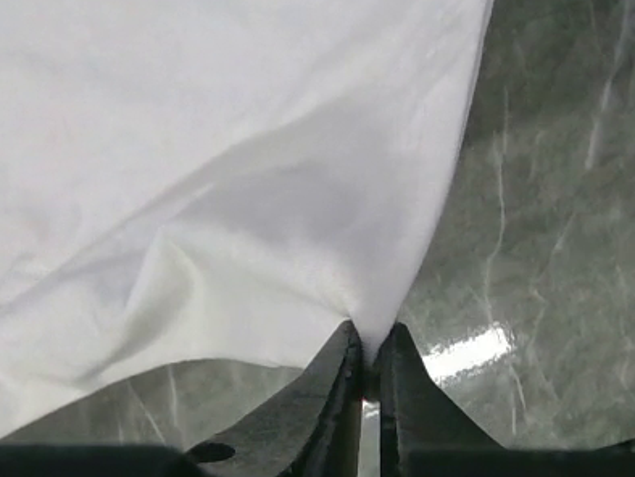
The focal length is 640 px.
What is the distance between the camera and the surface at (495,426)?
34.4 cm

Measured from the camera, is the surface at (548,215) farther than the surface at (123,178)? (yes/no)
no

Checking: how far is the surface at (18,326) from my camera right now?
44.2 cm

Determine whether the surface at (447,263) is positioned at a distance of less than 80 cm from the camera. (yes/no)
yes

